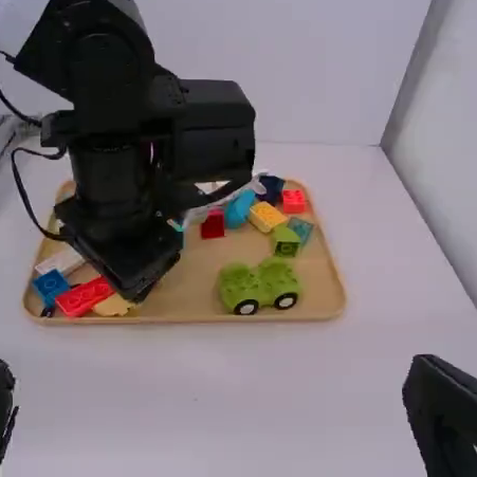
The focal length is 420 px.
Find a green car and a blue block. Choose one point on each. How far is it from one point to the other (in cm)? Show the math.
Green car: at (248, 289), depth ≈ 48.2 cm
Blue block: at (51, 283), depth ≈ 47.1 cm
Gap in the image plane ≈ 22.5 cm
Depth gap = 48.2 - 47.1 = 1.1 cm
Distance = √(gap in the image plane² + depth gap²) = √(22.5² + 1.1²) = 22.5 cm
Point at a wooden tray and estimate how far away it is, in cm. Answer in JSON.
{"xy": [184, 296], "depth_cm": 49.9}
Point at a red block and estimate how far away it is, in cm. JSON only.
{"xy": [76, 301], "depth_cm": 46.6}
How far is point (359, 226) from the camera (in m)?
0.616
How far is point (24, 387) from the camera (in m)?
0.407
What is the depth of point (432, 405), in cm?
8.4
